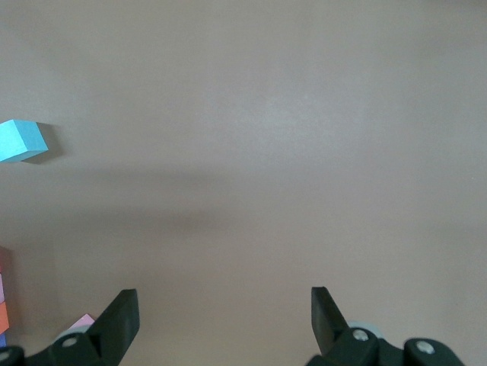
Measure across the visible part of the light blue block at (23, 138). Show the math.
Physical size ~ 7.2 cm
Edge pixels: (23, 120), (23, 159)
Size in pixels = 159 - 120 = 39 px
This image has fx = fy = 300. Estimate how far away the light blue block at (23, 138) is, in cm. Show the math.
Distance = focal length * physical size / size in pixels = 300 * 7.2 / 39 = 55.4 cm
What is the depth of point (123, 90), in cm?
56.7
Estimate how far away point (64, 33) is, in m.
0.550
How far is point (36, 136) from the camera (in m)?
0.554
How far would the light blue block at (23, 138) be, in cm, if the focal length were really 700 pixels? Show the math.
Distance = focal length * physical size / size in pixels = 700 * 7.2 / 39 = 129.2 cm
